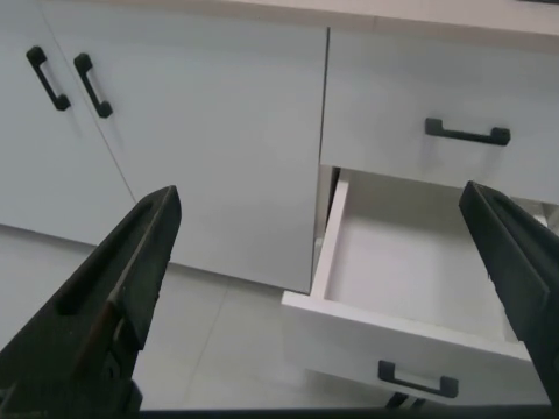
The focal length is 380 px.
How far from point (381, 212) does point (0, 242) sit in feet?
3.746

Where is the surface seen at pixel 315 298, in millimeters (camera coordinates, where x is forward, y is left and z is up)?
(468, -42, -107)

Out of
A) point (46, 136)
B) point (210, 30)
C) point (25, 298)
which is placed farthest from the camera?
point (25, 298)

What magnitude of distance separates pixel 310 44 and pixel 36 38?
400 millimetres

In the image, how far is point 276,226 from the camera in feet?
2.536

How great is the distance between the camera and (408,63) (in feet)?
1.477

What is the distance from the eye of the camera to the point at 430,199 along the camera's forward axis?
0.798 meters

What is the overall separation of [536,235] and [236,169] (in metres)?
0.598

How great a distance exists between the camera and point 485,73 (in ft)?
1.430

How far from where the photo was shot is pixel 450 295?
65.9 centimetres

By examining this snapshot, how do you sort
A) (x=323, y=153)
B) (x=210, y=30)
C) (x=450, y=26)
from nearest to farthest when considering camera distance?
(x=450, y=26)
(x=210, y=30)
(x=323, y=153)

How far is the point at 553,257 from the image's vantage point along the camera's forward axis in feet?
0.302

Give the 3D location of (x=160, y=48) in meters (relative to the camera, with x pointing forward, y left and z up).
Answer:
(0.526, 0.160, 0.216)

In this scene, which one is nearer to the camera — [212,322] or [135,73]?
[135,73]

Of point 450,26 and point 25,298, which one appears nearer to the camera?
point 450,26

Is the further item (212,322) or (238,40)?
(212,322)

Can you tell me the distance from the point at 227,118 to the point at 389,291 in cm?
39.6

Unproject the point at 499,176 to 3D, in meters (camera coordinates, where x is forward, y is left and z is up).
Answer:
(0.541, -0.312, 0.048)

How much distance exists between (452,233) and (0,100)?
0.858m

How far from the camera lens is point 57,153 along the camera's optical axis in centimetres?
77.3

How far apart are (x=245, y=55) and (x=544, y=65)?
1.135 ft

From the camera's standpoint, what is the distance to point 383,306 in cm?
64.5

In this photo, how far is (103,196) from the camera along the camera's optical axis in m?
0.850
